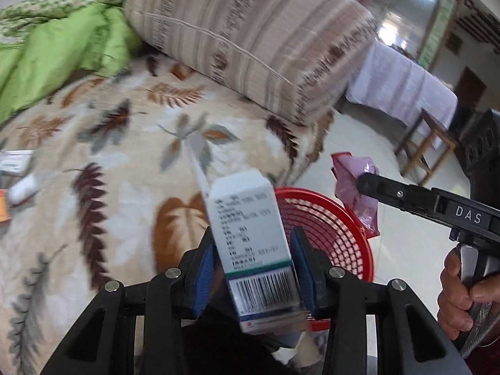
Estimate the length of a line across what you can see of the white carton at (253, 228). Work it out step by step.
Real size ≈ 3.4 cm
Opposite edges: (214, 240), (281, 220)
Size in the image = √((281 - 214)² + (240 - 220)²) = 70 px
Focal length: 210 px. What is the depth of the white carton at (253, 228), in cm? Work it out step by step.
Depth = focal length × real size / size in the image = 210 × 3.4 / 70 = 10.2 cm
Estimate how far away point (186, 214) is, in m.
0.26
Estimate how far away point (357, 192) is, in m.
0.17
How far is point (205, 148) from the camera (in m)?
0.35
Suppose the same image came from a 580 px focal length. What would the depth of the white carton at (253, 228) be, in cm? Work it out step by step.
Depth = focal length × real size / size in the image = 580 × 3.4 / 70 = 28.2 cm
